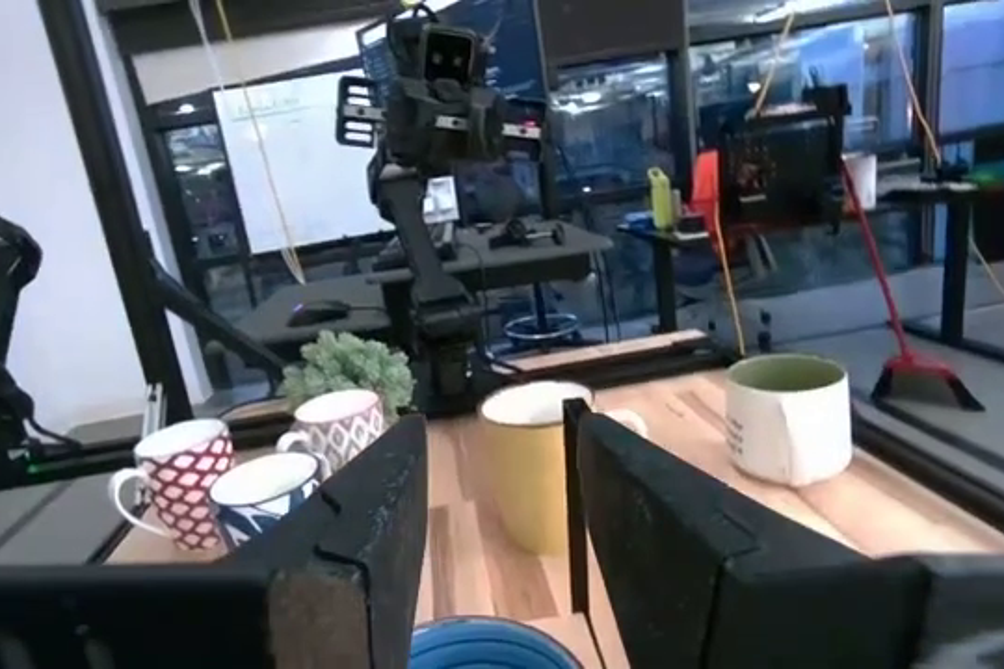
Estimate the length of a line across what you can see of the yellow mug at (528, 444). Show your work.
Real size ≈ 13.2 cm
Opposite edges: (512, 537), (540, 382)
Size in the image = √((540 - 512)² + (537 - 382)²) = 158 px
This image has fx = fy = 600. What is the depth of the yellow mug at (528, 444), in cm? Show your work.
Distance = focal length × real size / size in the image = 600 × 13.2 / 158 = 50.1 cm
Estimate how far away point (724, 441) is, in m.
0.617
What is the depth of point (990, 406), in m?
2.297
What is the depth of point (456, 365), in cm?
79.2
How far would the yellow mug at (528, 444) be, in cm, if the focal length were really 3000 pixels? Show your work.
Distance = focal length × real size / size in the image = 3000 × 13.2 / 158 = 250.6 cm
